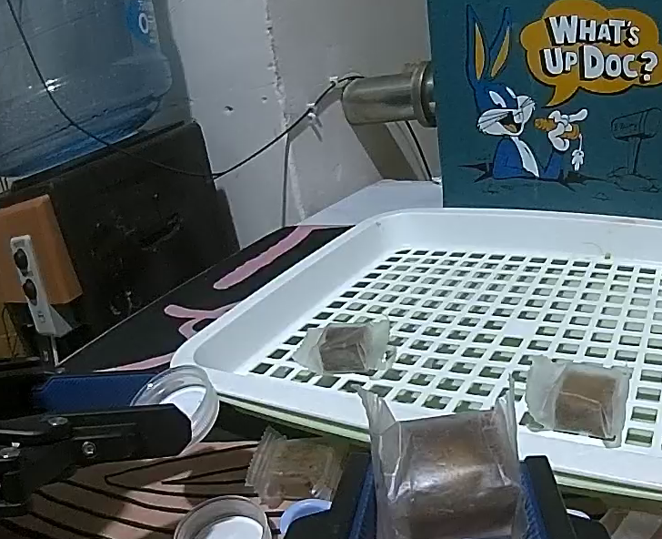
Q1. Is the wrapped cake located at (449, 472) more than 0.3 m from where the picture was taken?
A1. No

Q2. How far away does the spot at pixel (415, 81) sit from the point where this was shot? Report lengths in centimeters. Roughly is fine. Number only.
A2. 65

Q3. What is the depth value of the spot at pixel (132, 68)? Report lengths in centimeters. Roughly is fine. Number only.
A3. 56

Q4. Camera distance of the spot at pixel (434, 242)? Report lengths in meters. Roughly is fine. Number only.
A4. 0.45

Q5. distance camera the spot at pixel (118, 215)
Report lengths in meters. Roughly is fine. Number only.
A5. 0.56

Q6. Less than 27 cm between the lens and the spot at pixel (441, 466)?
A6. Yes

